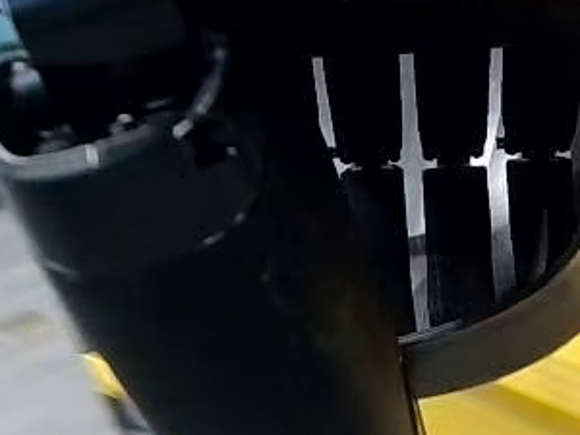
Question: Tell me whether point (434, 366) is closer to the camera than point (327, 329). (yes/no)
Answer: no

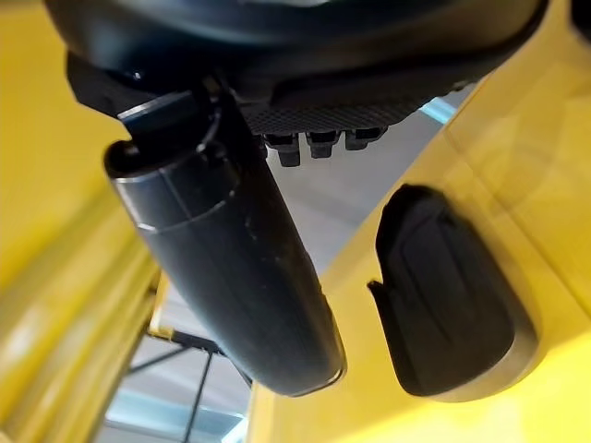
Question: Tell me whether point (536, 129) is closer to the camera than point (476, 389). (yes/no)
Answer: no

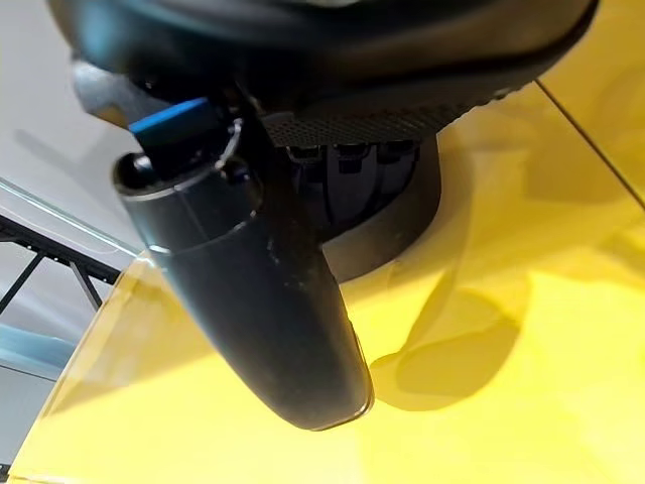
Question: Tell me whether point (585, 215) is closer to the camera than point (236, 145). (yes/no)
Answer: no

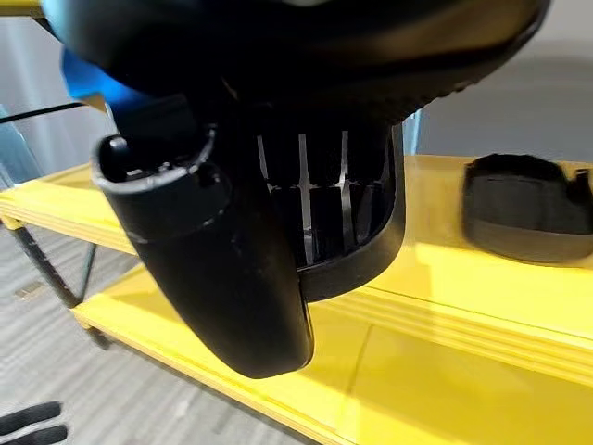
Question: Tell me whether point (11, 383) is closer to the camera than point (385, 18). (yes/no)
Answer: no

